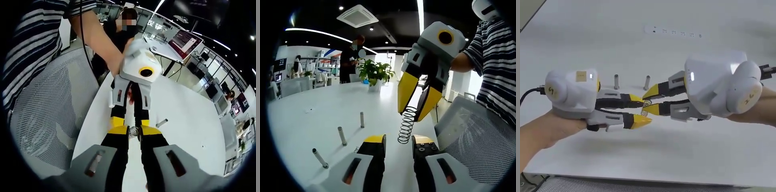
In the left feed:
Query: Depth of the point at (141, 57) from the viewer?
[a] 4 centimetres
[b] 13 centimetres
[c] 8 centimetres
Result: b
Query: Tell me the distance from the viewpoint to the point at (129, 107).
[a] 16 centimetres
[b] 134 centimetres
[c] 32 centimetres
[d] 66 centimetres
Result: c
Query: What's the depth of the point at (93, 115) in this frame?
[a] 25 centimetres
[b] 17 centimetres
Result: a
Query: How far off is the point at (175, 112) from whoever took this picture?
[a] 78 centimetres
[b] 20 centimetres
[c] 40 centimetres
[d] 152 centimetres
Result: c
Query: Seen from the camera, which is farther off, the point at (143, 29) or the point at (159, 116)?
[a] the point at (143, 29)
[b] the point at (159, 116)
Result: a
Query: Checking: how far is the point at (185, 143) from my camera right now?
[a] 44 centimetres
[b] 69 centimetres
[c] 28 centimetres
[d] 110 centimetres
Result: c
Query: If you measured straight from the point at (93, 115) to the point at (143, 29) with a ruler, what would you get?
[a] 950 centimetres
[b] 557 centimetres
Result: b
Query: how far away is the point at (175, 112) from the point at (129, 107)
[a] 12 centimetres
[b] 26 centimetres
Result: b
